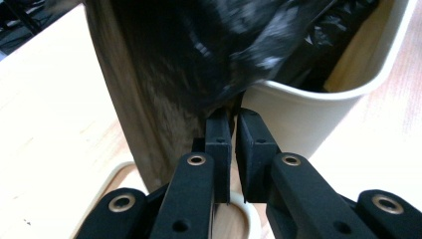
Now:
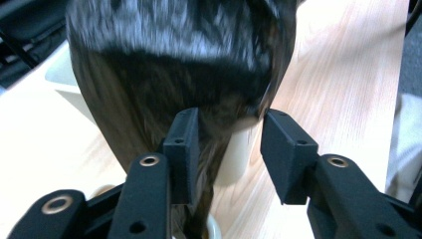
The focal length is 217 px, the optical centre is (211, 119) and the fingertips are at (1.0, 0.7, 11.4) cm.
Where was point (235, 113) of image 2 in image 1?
[360, 71]
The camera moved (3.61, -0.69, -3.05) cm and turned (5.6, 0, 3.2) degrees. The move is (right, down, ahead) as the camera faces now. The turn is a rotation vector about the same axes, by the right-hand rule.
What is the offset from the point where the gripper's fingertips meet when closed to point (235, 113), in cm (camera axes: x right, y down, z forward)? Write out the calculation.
Same point in image 1: (360, 71)
Lens distortion: small
Corrected for the turn = (360, 71) rotated by (-5.6, 0, -3.2) degrees = (355, 85)
Disparity in x = 355 − 235 = 120 px
Pixels from centre = 355 − 211 = 144 px
Depth = (focal length × move right − pixels from centre × move ahead) / disparity = (217 × 3.61 − 144 × (-3.05)) / 120 = (783.37 − (-439.2)) / 120 = 1222.57 / 120 = 10.2 cm
Right of the camera = (x − centre x) × depth / focal length = (235 − 211) × 10.2 / 217 = 1.1 cm
Down from the camera = (y − centre y) × depth / focal length = (113 − 119) × 10.2 / 217 = -0.3 cm
From the fingertips = (right, down, depth) − fingertips = (1.1, -0.3, 10.2) − (1.0, 0.7, 11.4) = (0.1, -1.0, -1.2) cm
Between the fingers? maybe
